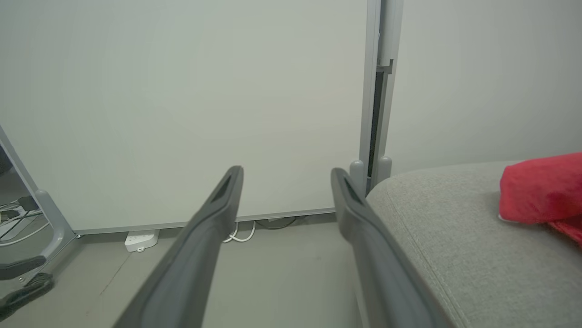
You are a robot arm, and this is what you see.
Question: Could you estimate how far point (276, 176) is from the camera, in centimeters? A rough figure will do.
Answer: 64 cm.

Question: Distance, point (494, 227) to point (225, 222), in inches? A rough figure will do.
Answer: 11 in.

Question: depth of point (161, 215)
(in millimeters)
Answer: 688 mm.

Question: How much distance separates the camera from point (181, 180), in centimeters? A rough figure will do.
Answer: 63 cm.

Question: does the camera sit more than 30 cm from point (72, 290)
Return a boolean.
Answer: True

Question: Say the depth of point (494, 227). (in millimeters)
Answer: 229 mm.

